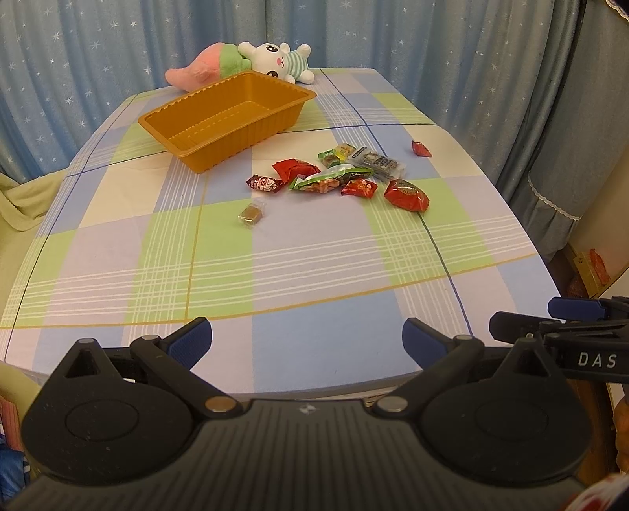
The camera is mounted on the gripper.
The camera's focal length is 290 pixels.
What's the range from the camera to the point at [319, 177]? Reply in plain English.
The camera is 37.6 cm from the point at [319, 177].
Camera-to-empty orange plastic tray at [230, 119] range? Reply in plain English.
I'd estimate 54.0 cm.
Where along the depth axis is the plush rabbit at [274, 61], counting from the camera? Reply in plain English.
It's 60.3 cm away.
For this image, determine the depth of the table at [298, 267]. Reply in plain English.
32.3 cm, roughly.
